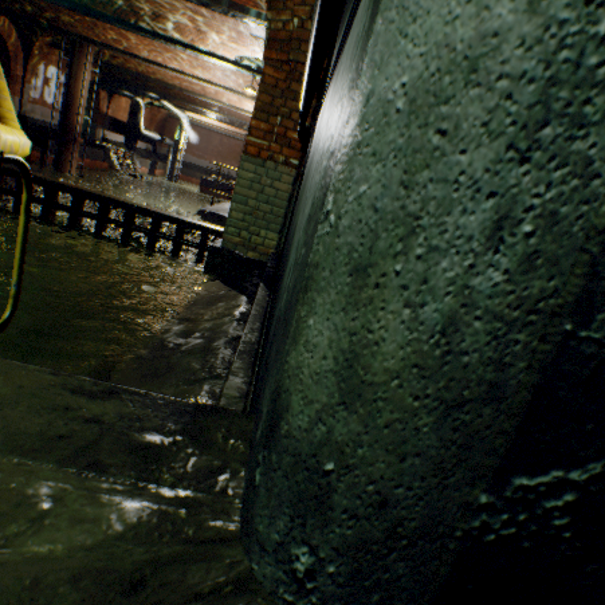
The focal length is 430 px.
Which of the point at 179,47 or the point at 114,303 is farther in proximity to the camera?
the point at 179,47

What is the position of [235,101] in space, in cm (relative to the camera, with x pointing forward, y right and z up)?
(2267, -332, 1029)

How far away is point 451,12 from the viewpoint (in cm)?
37

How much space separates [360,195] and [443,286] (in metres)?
0.13

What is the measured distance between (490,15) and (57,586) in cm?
70

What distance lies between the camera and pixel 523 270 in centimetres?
37

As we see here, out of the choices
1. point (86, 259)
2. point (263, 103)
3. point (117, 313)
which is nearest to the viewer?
point (117, 313)

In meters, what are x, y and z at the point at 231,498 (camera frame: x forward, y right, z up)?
(0.67, -0.11, -0.30)

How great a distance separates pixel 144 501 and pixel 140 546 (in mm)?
80

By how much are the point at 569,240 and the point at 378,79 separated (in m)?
0.25

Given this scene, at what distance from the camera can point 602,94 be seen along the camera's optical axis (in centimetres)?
33

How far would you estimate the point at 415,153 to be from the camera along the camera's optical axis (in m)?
0.39

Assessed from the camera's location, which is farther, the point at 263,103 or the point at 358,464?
the point at 263,103

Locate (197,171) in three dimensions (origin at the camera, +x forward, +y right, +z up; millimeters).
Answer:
(46847, -10804, 13815)

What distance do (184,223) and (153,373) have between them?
328 centimetres

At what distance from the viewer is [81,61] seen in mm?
20335

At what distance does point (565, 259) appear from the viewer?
367 millimetres

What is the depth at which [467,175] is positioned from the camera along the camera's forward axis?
1.22ft

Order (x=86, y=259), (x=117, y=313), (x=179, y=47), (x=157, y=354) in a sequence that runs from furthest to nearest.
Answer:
1. (x=179, y=47)
2. (x=86, y=259)
3. (x=117, y=313)
4. (x=157, y=354)

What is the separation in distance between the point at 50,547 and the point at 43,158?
2653 cm

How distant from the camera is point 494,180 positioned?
1.19 ft

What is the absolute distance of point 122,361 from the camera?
2677mm

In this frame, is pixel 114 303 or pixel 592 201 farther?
pixel 114 303
